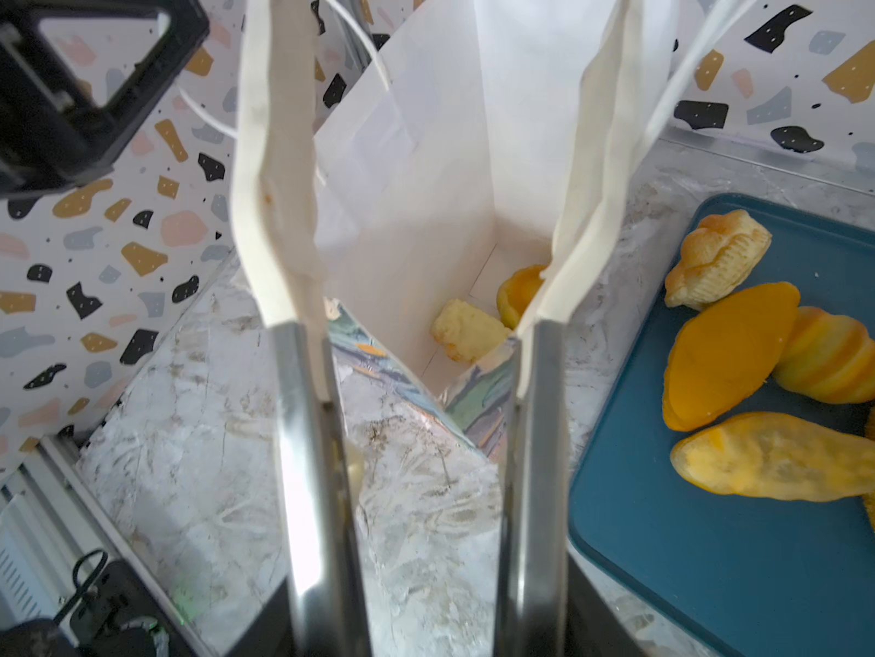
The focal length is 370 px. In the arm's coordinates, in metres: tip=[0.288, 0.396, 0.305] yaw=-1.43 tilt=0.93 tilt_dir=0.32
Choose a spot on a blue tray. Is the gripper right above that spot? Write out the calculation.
Blue tray: at (776, 578)
Spot straight below the gripper: (503, 516)
Error right in the picture ~ 0.205 m
Error up in the picture ~ -0.042 m
Picture right, in the arm's axes = (cos(yaw), sin(yaw)) = (cos(-1.43), sin(-1.43)) = (0.140, -0.990)
Picture up, in the arm's axes = (-sin(yaw), cos(yaw)) = (0.990, 0.140)
Move = error right * picture right + error up * picture up = 0.205 * (0.140, -0.990) + (-0.042) * (0.990, 0.140) = (-0.013, -0.209) m
Goal = tip + move = (0.288, 0.396) + (-0.013, -0.209) = (0.275, 0.187) m
Length of the move = sqrt((-0.013)**2 + (-0.209)**2) = 0.209 m
Lined up (within 0.02 m)? 0.209 >= 0.02, so no
